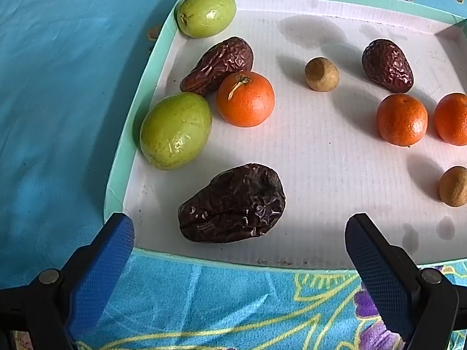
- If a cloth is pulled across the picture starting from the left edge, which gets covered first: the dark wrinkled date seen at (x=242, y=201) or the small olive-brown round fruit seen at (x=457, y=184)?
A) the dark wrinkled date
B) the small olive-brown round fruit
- A
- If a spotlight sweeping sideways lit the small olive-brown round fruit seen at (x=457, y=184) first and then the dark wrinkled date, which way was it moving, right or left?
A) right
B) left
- B
